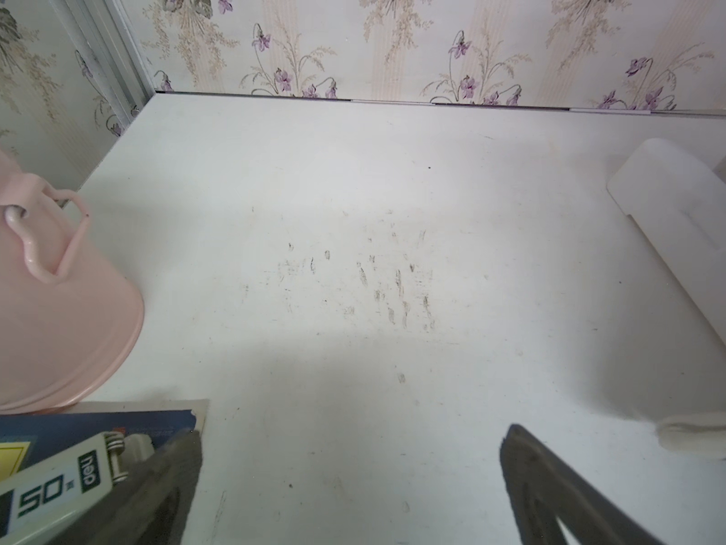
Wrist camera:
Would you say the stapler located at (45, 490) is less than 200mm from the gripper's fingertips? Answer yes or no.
yes
